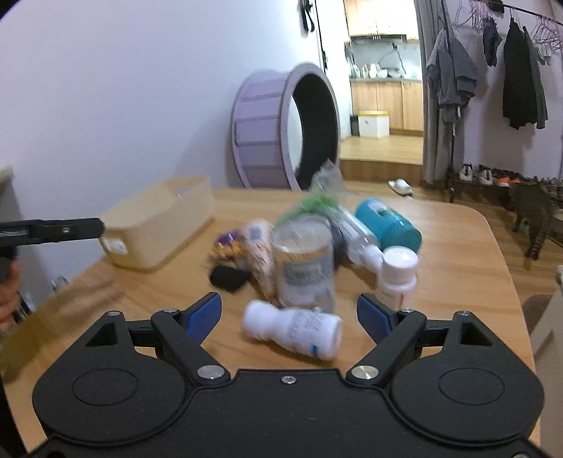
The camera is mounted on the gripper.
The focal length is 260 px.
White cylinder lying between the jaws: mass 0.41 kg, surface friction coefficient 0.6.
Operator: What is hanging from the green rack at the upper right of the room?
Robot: The rack isn't green; it is white, and dark clothes hang from it.
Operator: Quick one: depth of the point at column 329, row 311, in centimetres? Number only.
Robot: 22
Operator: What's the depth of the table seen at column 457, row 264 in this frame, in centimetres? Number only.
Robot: 26
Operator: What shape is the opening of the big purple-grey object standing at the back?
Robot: Round
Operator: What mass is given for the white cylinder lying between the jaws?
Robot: 0.41 kg
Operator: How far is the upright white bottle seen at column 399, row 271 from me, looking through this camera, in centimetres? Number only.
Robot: 18
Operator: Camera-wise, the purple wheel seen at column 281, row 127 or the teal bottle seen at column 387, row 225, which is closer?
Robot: teal bottle
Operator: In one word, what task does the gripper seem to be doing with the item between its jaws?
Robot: Grasping
